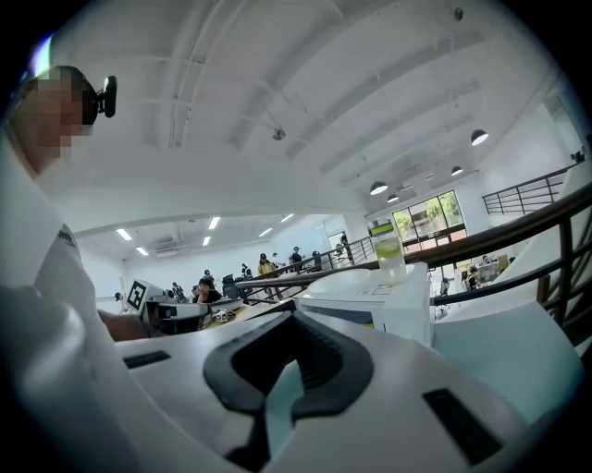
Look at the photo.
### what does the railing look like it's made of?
It looks like dark painted metal.

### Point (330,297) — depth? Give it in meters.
about 0.37 m

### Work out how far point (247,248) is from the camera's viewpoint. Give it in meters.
about 5.40 m

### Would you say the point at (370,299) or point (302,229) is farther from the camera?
point (302,229)

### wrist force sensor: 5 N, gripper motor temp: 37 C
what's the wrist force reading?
The wrist force sensor reads 5 N.

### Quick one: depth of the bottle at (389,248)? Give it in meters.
about 0.30 m

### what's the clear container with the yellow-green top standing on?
It's standing on a white surface beside the dark railing.

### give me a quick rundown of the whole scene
It's a fisheye view of a big white indoor space with a curved ceiling, hanging lamps and a dark railing. A black-edged gripper is in the foreground, with a person in white wearing a head-mounted device on the left. More people are in the background, and there are tall windows with greenery outside.

